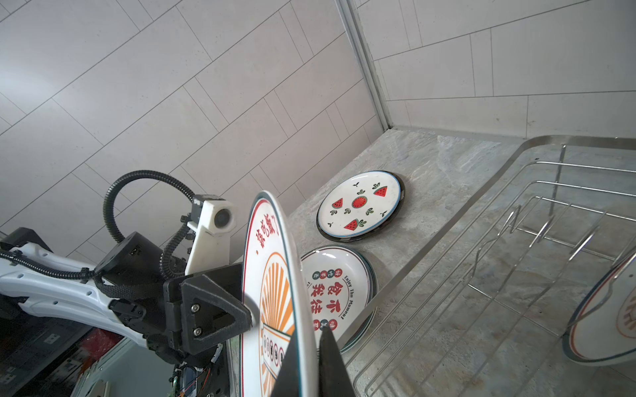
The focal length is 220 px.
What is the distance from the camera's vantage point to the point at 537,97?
1.348ft

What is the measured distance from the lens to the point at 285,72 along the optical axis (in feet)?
2.101

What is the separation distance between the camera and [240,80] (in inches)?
23.94

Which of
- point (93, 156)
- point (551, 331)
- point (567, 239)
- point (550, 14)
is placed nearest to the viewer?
point (551, 331)

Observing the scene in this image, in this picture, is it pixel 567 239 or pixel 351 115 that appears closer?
pixel 567 239

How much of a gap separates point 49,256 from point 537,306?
65.0cm

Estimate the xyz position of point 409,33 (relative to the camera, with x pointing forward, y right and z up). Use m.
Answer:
(0.533, 0.248, 0.404)

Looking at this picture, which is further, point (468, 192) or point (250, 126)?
point (250, 126)

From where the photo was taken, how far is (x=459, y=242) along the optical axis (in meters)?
0.376

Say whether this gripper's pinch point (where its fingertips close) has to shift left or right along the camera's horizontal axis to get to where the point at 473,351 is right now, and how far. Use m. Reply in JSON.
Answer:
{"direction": "right", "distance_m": 0.209}

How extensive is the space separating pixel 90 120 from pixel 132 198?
0.624 ft

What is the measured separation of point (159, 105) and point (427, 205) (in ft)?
2.227

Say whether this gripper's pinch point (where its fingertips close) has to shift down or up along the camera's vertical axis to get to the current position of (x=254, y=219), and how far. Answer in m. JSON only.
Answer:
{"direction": "up", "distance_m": 0.046}

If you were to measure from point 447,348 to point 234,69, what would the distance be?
2.348 feet

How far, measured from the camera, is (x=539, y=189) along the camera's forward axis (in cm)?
36.5

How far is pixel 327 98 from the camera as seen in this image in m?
0.707

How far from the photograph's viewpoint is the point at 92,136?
1.768ft

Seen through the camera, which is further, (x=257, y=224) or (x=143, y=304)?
(x=143, y=304)

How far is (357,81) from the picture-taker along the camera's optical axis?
722mm

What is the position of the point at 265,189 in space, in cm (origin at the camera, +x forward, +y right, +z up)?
(73.7, -13.4, 7.5)

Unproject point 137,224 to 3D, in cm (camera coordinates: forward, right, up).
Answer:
(63.7, -48.2, -2.7)

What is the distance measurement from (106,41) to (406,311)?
31.25 inches

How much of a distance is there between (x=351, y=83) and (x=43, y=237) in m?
0.948

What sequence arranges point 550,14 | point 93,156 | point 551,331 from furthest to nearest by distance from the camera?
point 93,156 > point 550,14 > point 551,331

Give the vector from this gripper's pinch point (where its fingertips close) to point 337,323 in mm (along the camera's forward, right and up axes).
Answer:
(280, 53, -122)

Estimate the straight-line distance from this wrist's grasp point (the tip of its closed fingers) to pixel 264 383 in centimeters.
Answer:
8.5

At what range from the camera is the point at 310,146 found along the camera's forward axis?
74.2cm
